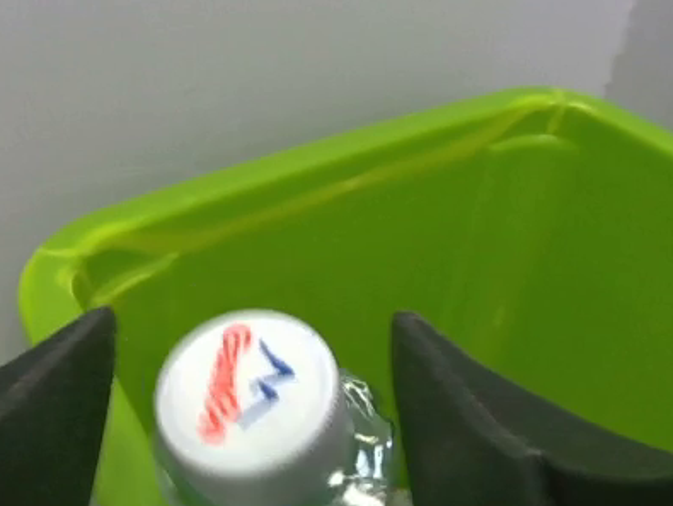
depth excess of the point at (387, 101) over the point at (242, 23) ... 7.3 cm.
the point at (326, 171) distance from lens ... 28.1 cm.
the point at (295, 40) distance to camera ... 29.9 cm.
